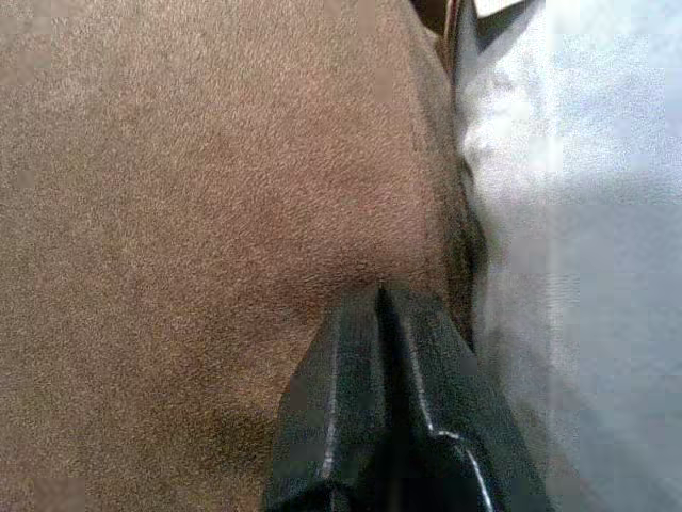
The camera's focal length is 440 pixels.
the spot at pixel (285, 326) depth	10.3cm
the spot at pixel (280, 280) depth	10.4cm
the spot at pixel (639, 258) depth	9.9cm
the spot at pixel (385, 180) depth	11.3cm
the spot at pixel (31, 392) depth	10.6cm
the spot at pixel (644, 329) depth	9.6cm
